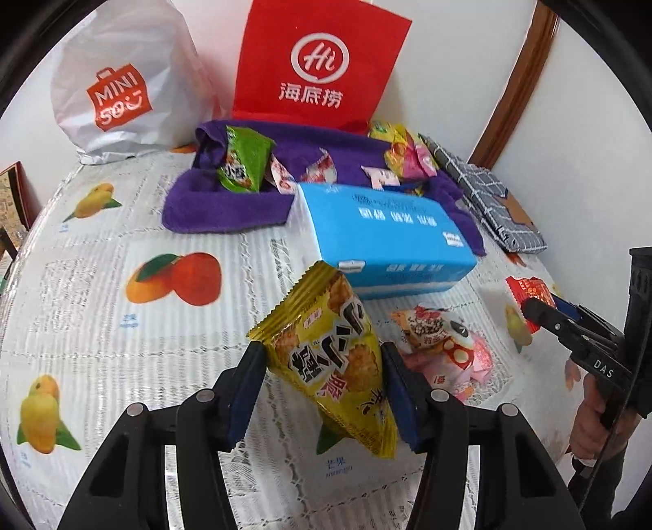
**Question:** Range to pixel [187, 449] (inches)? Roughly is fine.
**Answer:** 2 inches

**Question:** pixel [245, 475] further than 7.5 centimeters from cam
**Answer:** Yes

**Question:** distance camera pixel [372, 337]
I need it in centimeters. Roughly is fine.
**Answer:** 10 centimeters

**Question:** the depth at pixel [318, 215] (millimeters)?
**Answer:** 165 millimeters

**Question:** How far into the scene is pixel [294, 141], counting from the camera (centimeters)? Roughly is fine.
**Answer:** 34 centimeters

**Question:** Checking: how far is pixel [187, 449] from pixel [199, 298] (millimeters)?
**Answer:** 136 millimeters

